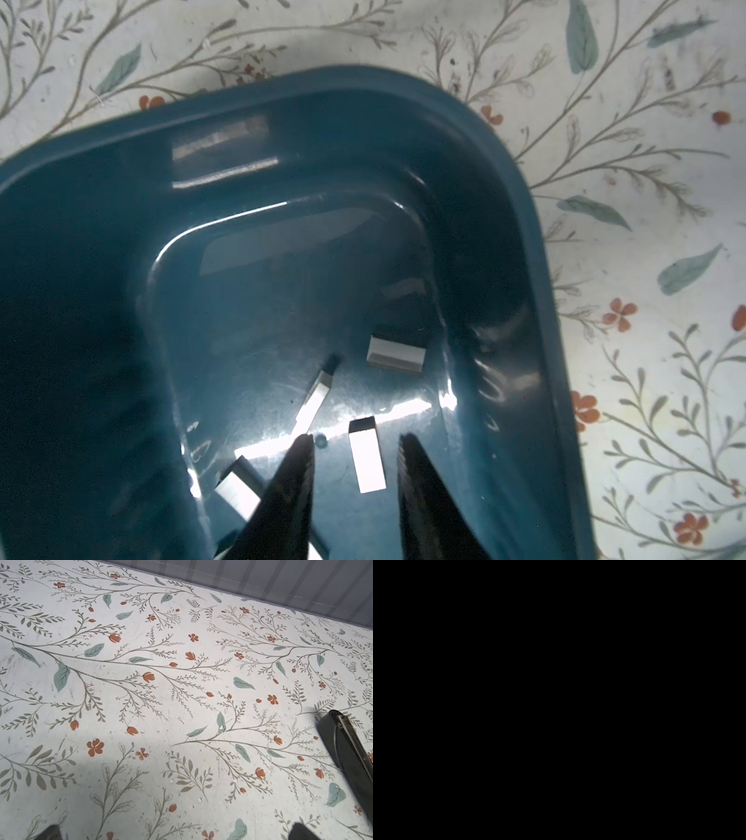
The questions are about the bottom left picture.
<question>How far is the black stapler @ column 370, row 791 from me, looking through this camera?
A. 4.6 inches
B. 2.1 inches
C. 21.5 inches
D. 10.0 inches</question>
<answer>D</answer>
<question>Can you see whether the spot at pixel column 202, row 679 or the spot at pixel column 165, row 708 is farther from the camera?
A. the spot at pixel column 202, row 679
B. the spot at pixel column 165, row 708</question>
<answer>A</answer>
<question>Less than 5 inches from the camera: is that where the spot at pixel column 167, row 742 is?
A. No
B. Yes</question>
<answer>A</answer>
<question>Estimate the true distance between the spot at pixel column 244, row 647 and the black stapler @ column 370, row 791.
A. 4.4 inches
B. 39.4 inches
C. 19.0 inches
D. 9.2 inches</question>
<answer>D</answer>
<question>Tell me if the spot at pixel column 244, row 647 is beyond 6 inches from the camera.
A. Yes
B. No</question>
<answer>A</answer>
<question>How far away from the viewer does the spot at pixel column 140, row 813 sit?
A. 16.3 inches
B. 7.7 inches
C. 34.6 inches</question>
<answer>B</answer>
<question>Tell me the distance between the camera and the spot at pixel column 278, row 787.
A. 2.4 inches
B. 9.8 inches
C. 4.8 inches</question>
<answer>B</answer>
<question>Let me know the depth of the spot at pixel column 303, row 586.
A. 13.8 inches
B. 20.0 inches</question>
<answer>B</answer>
